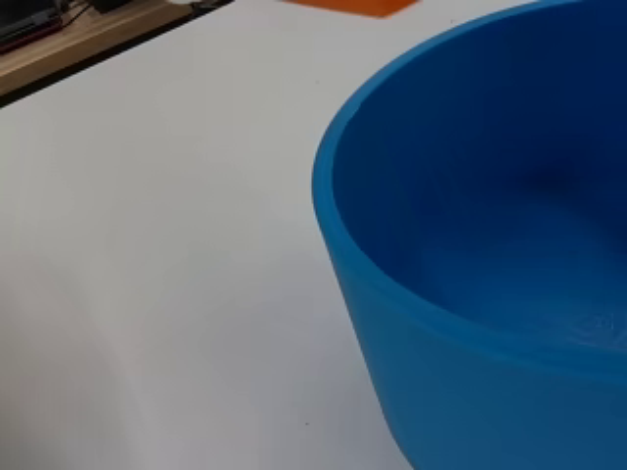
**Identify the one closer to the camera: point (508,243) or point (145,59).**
point (508,243)

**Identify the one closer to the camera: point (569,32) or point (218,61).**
point (569,32)

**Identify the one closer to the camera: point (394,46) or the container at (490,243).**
container at (490,243)

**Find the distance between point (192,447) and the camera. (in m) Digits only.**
0.245

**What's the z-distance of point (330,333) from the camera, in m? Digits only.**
0.270

